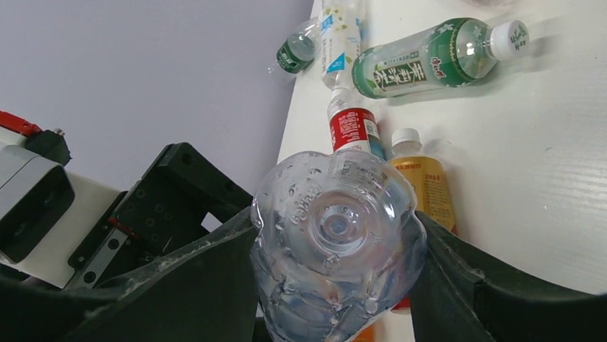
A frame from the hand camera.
Determine whether the bottle at x=446, y=56 is narrower than 140mm.
yes

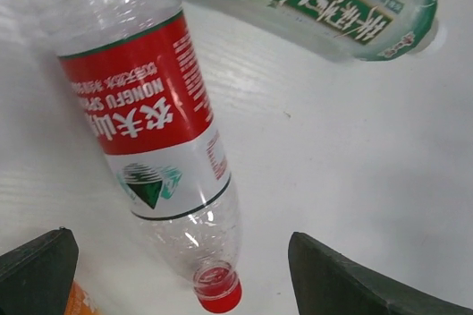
Determine whether the red cap at x=220, y=293 is narrower than 50mm.
yes

